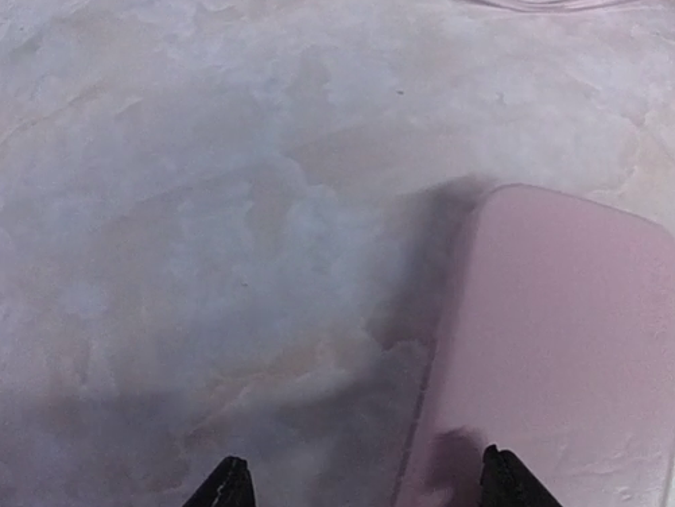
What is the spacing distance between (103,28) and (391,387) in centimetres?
18.8

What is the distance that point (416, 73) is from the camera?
165mm

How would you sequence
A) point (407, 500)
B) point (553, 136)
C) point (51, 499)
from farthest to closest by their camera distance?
point (553, 136) → point (51, 499) → point (407, 500)

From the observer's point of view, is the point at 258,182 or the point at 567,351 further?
the point at 258,182

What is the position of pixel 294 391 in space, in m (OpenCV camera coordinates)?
(-0.012, 0.039, 0.132)

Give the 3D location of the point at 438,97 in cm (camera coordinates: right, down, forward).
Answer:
(3.6, -5.5, 16.1)

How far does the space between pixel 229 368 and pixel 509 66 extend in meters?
0.147

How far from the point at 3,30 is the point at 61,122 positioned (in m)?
0.091

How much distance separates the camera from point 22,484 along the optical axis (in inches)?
4.82

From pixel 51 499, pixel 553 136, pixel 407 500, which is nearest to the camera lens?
pixel 407 500

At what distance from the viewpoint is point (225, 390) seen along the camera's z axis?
0.133 metres

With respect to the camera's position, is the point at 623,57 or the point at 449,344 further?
the point at 623,57

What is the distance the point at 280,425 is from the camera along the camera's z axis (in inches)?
5.09

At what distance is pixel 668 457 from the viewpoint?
93 millimetres

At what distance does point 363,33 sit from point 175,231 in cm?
10.2

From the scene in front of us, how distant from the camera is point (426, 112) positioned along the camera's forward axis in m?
0.159

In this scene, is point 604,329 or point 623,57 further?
point 623,57

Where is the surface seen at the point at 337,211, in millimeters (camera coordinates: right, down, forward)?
(0, -13, 149)

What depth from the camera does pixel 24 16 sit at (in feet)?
0.611

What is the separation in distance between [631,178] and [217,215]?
14.7 centimetres

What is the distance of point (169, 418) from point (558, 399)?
4.21 inches

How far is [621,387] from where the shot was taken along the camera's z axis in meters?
0.099

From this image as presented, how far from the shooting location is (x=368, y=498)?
0.122 meters
